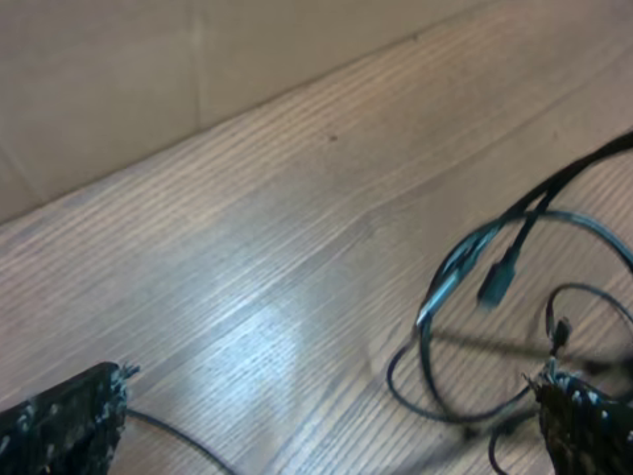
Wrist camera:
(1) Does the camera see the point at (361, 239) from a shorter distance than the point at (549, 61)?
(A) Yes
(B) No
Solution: (A)
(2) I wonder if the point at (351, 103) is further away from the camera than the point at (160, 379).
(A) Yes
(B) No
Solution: (A)
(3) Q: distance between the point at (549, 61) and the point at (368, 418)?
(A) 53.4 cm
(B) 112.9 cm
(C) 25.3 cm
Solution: (A)
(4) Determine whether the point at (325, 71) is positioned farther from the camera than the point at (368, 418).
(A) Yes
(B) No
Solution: (A)
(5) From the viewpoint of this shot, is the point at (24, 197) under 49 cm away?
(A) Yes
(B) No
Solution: (A)
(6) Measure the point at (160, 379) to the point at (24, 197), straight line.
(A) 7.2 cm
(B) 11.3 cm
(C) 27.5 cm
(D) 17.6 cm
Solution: (D)
